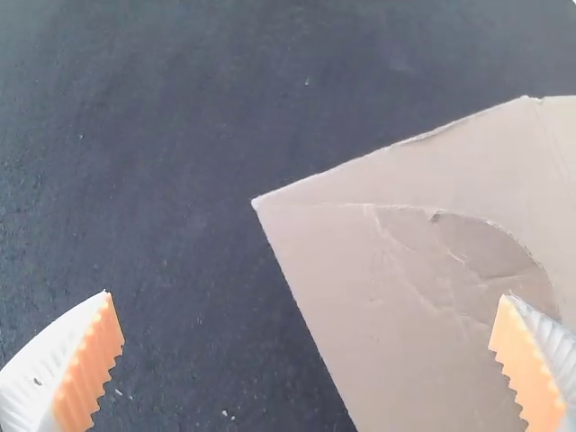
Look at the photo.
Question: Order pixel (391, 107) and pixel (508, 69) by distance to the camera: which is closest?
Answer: pixel (391, 107)

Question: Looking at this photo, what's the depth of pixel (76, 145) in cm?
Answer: approx. 29.3 cm

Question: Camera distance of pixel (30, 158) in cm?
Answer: approx. 28.0 cm

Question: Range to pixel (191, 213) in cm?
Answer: approx. 29.2 cm

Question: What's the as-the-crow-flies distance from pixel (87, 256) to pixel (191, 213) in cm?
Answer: approx. 7.0 cm

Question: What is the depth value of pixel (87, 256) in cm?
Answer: approx. 26.4 cm

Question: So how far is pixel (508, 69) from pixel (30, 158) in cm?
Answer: approx. 43.6 cm

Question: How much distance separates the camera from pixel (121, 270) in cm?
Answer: approx. 26.6 cm

